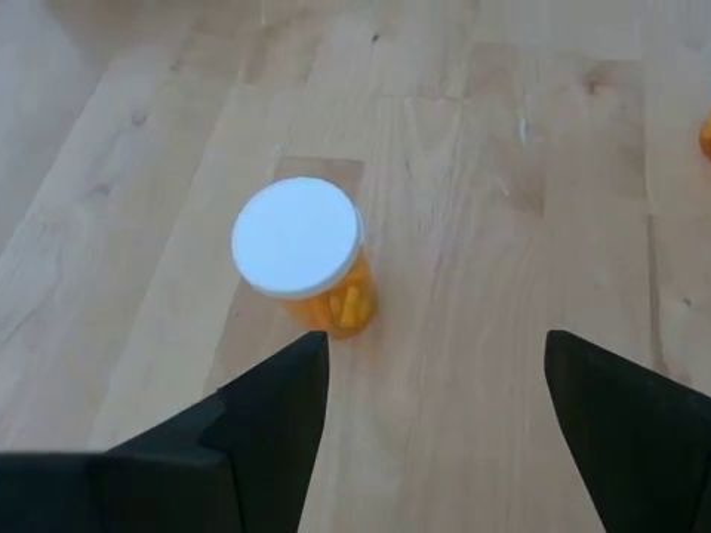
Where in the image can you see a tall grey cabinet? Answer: I don't see the tall grey cabinet anywhere in the frame.
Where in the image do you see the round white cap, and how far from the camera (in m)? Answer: 301,270, 0.16 metres
